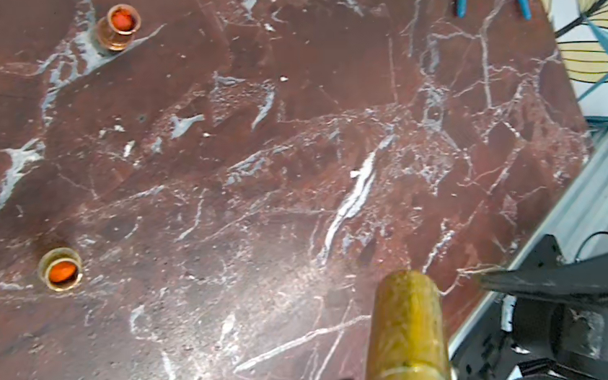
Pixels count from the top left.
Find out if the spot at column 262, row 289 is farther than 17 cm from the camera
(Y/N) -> Y
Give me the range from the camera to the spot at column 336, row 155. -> 43.0 cm
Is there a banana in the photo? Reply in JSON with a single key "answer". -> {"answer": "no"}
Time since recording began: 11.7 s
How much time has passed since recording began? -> 11.7 seconds have passed since recording began.
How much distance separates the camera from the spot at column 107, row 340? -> 36.2 cm
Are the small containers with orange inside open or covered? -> Open at the top
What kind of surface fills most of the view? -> It is a reddish-brown, marble-look surface with white veins.
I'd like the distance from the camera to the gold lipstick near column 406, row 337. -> 10.6 cm
